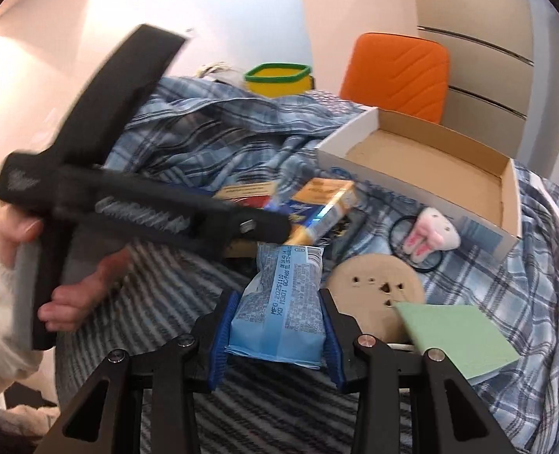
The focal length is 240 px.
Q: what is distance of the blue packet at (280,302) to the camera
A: around 97 mm
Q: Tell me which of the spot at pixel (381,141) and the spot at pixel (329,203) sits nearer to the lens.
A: the spot at pixel (329,203)
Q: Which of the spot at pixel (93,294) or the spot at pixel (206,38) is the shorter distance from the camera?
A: the spot at pixel (93,294)
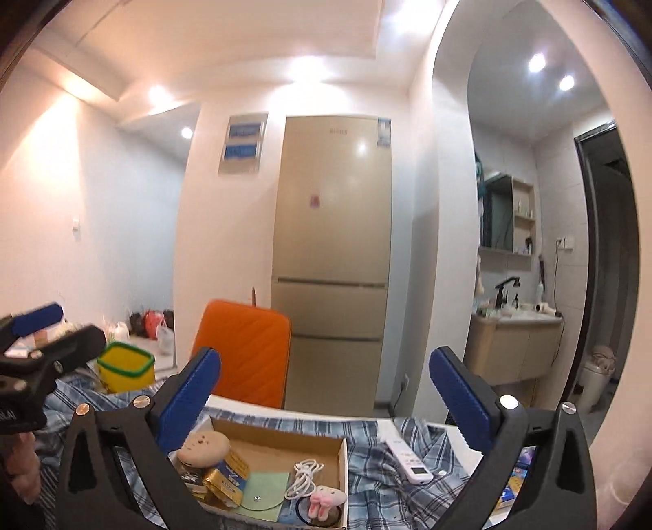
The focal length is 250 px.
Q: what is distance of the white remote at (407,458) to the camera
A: around 301 mm
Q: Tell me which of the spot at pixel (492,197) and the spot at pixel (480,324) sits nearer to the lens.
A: the spot at pixel (480,324)
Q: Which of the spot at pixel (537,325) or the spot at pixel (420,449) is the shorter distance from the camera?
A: the spot at pixel (420,449)
